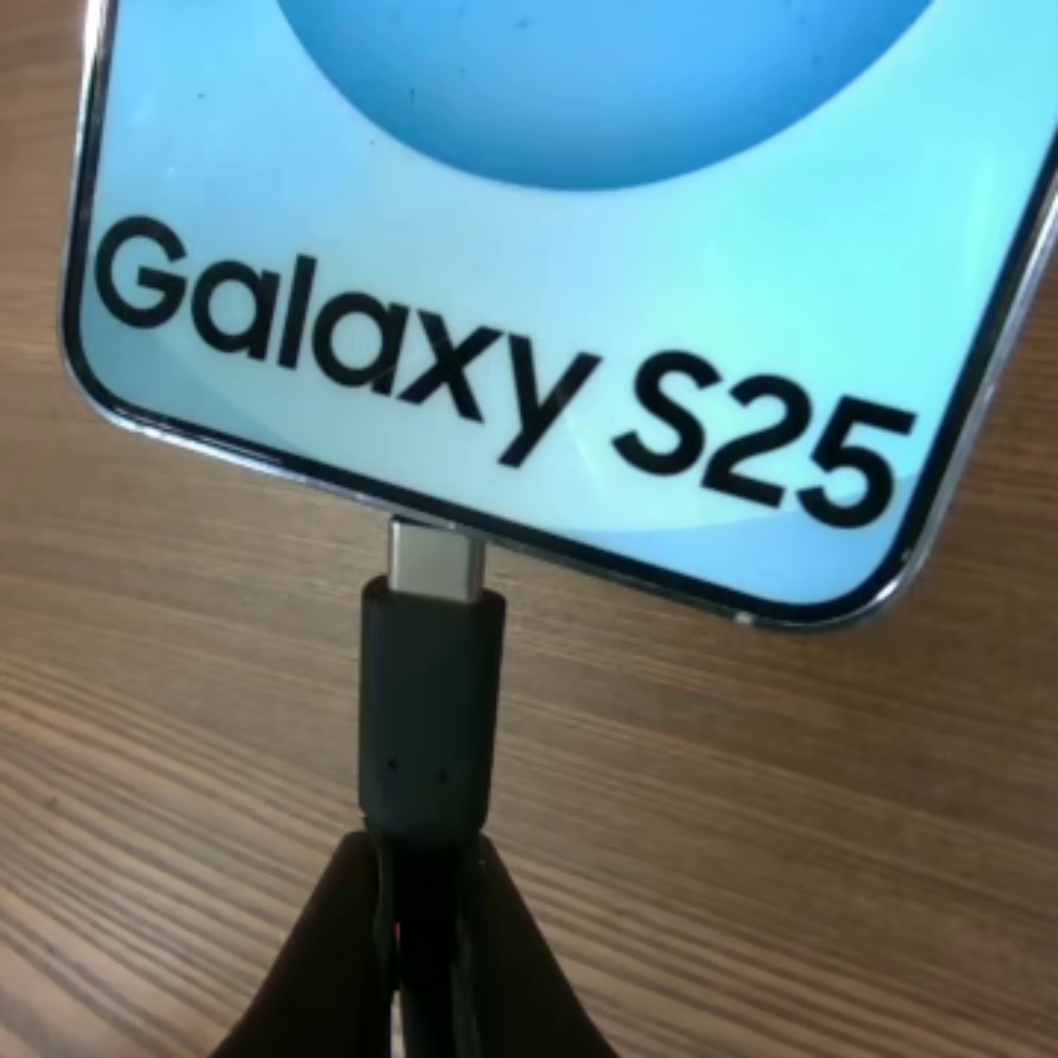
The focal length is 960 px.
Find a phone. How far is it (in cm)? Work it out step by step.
Position in the image: (577, 207)
Opposite edges: (63, 314), (1027, 314)
Apparent size = 1027 - 63 = 964 px
Real size ~ 7.1 cm
Distance = focal length * real size / apparent size = 960 * 7.1 / 964 = 7.1 cm
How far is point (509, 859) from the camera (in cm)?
28.5
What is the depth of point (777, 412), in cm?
6.5
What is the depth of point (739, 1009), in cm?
25.3
